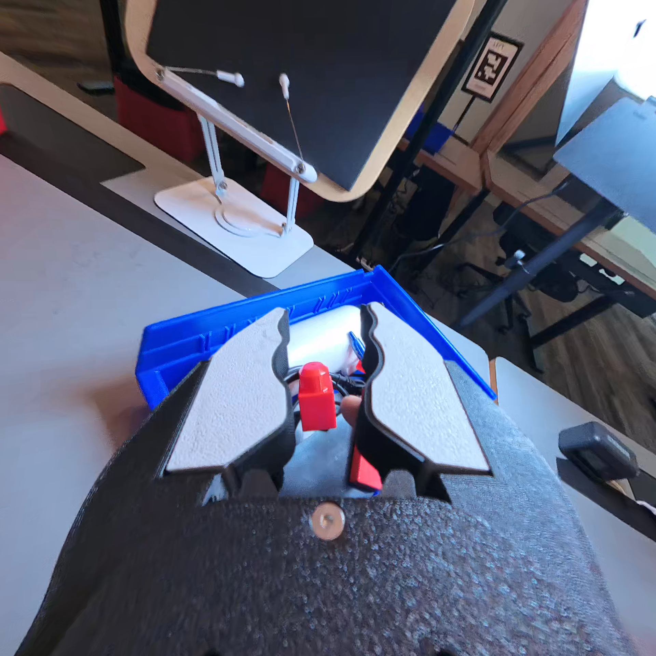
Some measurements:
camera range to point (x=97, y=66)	1.99 m
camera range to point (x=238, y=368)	0.09 m
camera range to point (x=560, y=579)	0.05 m
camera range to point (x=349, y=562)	0.04 m
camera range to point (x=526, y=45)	3.68 m
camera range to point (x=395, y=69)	0.28 m
